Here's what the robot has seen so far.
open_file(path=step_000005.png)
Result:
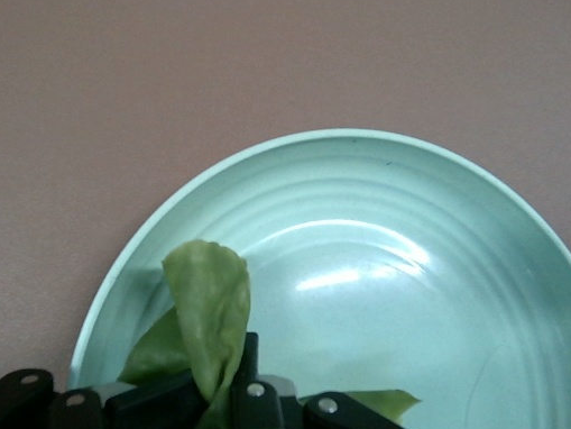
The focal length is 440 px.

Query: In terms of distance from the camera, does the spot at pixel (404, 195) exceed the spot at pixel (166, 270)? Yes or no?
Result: Yes.
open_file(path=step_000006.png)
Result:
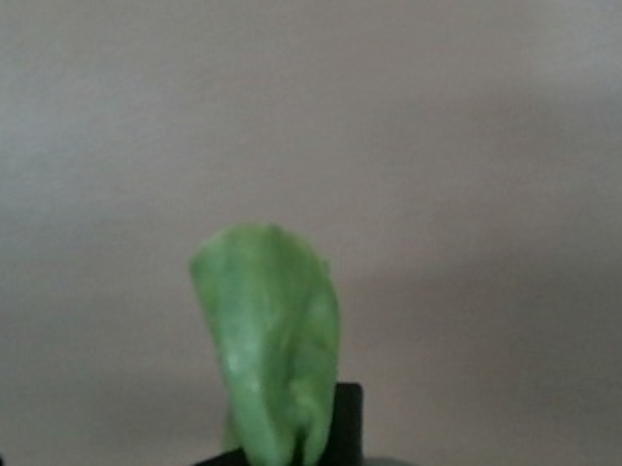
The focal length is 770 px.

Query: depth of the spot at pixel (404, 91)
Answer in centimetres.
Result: ~31.2 centimeters.
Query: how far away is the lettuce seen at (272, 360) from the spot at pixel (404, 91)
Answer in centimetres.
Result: ~20.0 centimeters.
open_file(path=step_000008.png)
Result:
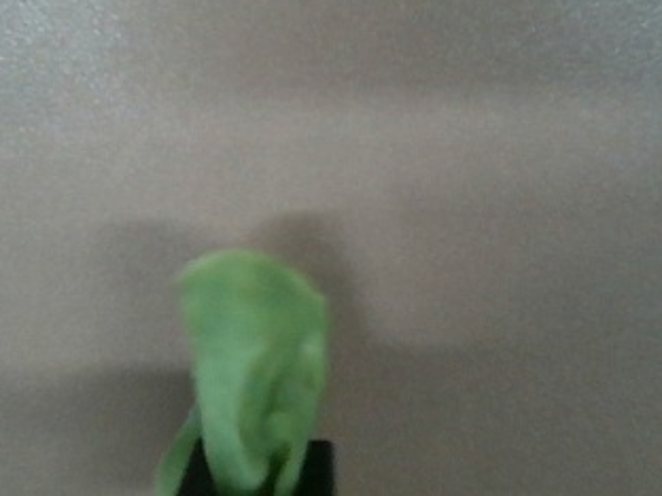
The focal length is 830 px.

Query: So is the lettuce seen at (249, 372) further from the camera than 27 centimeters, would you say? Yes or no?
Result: No.
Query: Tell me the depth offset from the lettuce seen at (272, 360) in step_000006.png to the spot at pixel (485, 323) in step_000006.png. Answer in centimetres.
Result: ~18.7 centimeters.
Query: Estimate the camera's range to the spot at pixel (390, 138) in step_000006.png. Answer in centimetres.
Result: ~31.5 centimeters.
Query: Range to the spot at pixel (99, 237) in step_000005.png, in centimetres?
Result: ~16.2 centimeters.
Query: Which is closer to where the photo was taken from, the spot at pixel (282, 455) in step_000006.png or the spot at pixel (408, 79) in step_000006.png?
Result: The spot at pixel (282, 455) in step_000006.png.
